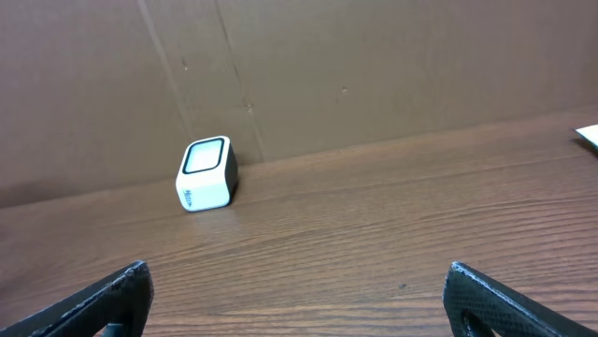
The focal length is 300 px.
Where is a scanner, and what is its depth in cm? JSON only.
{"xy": [206, 175], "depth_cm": 51.4}
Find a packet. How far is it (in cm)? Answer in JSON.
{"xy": [590, 136], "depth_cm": 42.7}
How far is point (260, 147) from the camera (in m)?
0.652
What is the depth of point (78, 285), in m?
0.423
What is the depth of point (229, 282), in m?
0.362
